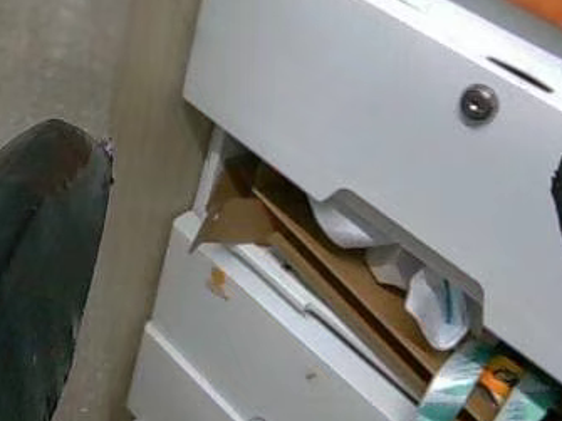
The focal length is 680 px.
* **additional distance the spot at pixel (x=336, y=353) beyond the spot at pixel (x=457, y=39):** 7.7 inches
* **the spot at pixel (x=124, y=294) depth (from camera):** 27.0 inches
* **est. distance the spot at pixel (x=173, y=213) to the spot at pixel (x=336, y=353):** 7.9 inches
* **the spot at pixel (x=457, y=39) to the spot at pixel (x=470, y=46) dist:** 0.3 inches
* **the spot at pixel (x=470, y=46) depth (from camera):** 15.3 inches
